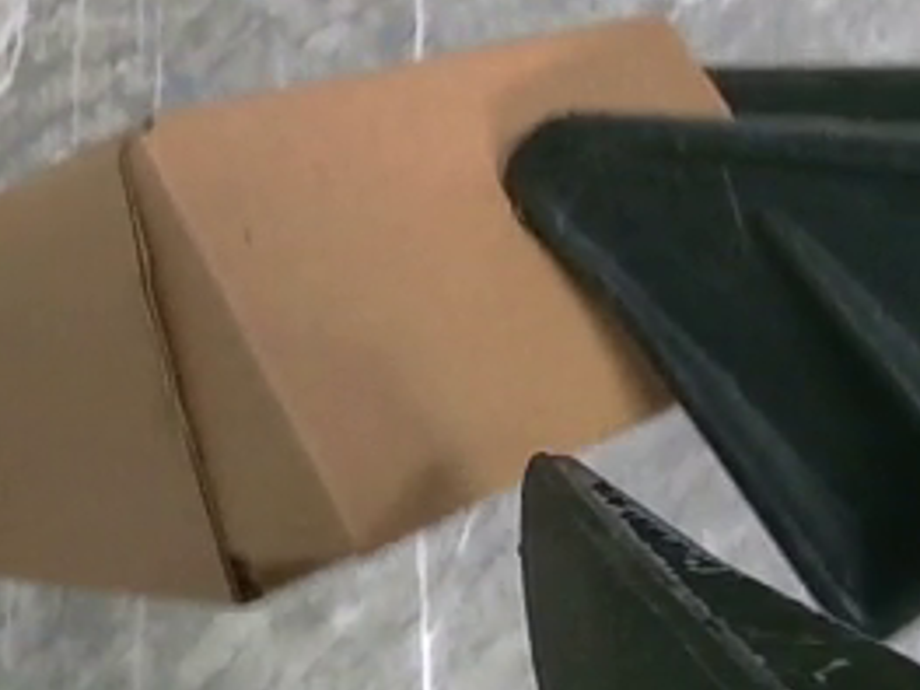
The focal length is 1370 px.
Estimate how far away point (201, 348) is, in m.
0.167
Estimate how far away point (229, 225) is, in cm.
16.7
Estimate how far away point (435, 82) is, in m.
0.193
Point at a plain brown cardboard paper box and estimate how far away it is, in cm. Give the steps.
Position in the image: (246, 341)
Edges: (236, 102), (404, 529)
Span in pixels = √((404 − 236)² + (529 − 102)²) = 459 px
Actual span ≈ 5.7 cm
Distance = focal length × actual span ÷ span in pixels = 1370 × 5.7 ÷ 459 = 17.0 cm
